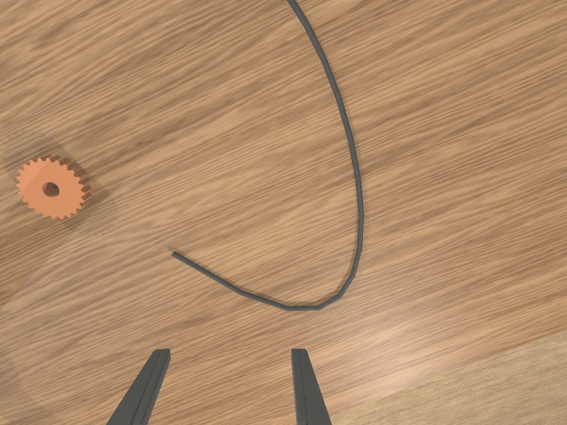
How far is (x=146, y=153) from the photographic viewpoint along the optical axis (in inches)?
10.91

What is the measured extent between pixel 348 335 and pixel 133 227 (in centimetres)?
24.1

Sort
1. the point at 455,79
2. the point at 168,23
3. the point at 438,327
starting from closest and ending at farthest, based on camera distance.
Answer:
the point at 168,23, the point at 455,79, the point at 438,327

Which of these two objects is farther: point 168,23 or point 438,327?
point 438,327

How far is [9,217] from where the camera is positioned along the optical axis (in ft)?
0.95

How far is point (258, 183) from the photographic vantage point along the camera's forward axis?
293 millimetres

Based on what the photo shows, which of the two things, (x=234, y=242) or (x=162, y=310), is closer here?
(x=234, y=242)

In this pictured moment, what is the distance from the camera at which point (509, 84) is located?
0.902 ft

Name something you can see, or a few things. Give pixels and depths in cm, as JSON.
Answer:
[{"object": "gear", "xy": [44, 191], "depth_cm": 27.2}]

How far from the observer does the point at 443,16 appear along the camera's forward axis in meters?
0.25

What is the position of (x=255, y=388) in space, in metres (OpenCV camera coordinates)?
(-0.031, 0.197, 0.383)

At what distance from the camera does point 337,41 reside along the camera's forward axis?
255 millimetres

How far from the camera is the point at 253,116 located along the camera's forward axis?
0.892ft

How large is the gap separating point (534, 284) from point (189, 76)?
385mm

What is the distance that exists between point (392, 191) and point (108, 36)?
25.3 cm

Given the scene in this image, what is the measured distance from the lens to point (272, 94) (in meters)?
0.27

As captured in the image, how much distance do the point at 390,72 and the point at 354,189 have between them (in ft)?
0.32

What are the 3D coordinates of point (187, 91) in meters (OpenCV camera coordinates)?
(-0.073, -0.092, 0.262)
